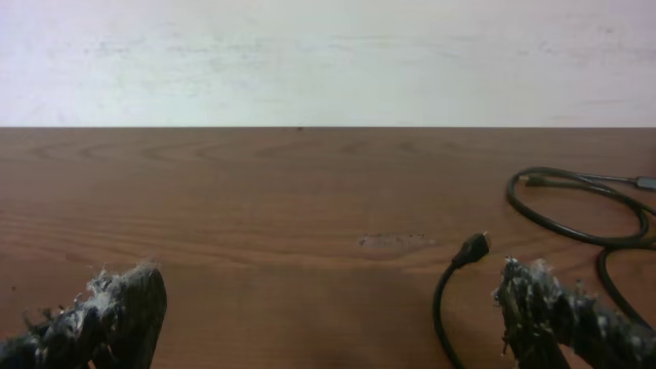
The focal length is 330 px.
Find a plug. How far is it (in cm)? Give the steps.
Pixel: (475, 249)
Edges: (454, 264), (487, 238)
Apparent size = sqrt((487 - 454)^2 + (264 - 238)^2) = 42 px
Real size: about 4.3 cm
Distance = focal length * real size / apparent size = 330 * 4.3 / 42 = 33.8 cm
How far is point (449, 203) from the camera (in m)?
0.410
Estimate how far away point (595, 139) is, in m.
0.547
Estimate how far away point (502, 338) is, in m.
0.258
